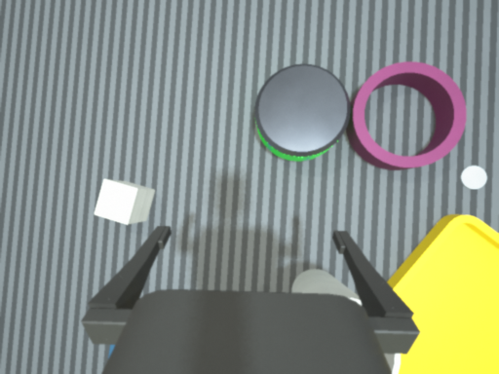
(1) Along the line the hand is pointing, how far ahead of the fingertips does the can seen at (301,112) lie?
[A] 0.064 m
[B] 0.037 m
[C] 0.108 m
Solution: C
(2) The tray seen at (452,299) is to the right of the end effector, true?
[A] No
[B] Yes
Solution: B
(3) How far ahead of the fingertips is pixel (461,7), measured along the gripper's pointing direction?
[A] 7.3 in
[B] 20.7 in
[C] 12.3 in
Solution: A
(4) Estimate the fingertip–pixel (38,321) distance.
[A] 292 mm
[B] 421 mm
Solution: A
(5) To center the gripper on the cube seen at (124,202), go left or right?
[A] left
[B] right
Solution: A
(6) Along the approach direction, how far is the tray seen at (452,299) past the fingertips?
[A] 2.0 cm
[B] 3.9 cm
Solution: B
